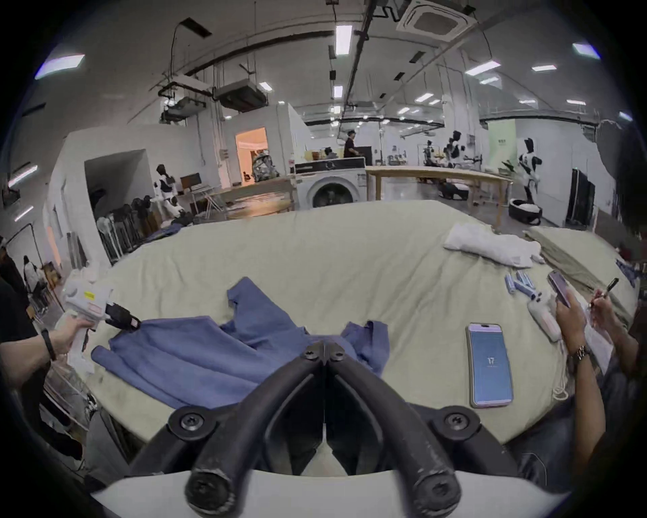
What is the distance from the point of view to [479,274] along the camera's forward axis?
37.4 cm

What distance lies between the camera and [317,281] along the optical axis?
0.452 m

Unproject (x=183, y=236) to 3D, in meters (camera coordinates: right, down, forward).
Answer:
(-0.845, -0.139, 0.957)

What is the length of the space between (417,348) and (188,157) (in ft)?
22.910

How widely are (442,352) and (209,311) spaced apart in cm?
47.3

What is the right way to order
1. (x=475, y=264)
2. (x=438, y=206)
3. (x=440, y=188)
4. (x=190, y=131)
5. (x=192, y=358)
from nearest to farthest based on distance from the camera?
(x=192, y=358), (x=475, y=264), (x=438, y=206), (x=440, y=188), (x=190, y=131)

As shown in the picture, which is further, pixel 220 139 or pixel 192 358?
pixel 220 139

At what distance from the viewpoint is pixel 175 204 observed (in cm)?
310.2

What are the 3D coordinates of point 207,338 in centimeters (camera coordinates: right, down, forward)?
(-21.2, 14.5, 29.0)

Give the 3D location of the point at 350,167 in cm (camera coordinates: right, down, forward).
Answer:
(22.4, -75.0, 144.1)

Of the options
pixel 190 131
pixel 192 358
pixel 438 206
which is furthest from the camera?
pixel 190 131

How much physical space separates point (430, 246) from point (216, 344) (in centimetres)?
59.9

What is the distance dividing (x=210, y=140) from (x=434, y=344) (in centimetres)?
705.3

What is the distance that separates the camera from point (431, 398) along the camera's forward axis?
184mm

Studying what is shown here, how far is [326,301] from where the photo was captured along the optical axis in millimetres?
387

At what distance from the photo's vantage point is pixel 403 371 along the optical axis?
230mm

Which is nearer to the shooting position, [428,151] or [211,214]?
[211,214]

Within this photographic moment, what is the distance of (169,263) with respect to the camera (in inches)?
24.61

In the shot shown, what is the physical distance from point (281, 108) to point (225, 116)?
200.4 cm

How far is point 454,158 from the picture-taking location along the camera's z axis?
313.8 cm

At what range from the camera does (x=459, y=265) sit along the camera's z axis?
41.9 cm

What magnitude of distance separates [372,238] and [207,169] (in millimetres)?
6629

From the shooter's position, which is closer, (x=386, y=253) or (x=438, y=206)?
(x=386, y=253)
